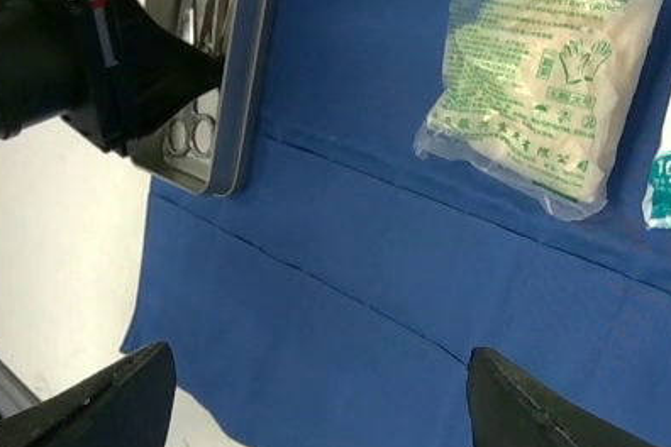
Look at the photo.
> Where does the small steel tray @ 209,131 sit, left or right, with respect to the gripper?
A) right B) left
B
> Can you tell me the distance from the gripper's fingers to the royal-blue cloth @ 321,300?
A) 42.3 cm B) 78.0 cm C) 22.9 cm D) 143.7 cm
C
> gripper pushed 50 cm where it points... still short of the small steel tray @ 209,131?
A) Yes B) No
B
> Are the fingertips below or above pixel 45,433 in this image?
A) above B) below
A
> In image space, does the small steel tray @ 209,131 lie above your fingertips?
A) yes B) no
A
